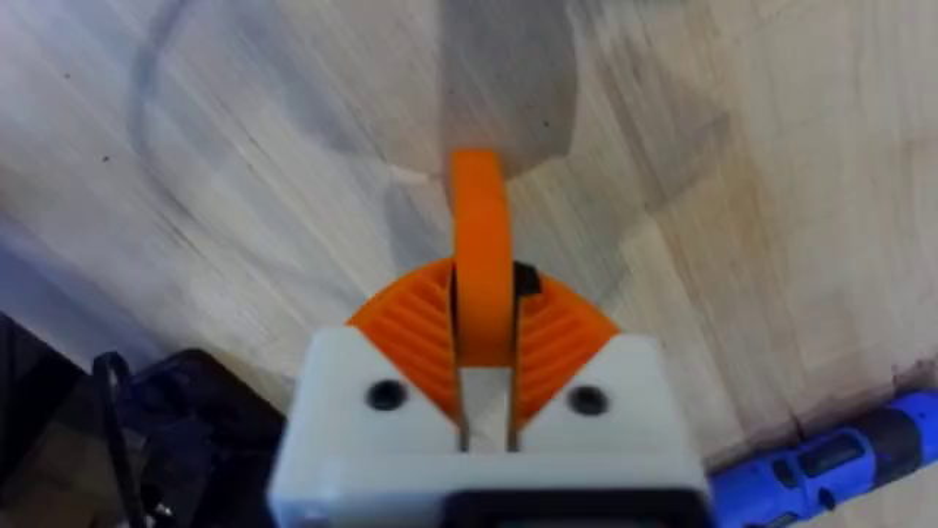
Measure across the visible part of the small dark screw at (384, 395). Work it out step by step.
Real size ≈ 1.0 cm
Edges: (367, 395), (406, 395)
Apparent size = 406 − 367 = 39 px
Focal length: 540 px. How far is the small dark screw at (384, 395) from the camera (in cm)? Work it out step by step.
Distance = focal length × real size / apparent size = 540 × 1.0 / 39 = 13.8 cm
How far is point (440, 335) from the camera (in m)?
0.164
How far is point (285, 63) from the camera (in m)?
0.205
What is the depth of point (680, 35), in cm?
20.3
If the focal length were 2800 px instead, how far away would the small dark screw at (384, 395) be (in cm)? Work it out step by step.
Distance = focal length × real size / apparent size = 2800 × 1.0 / 39 = 71.8 cm
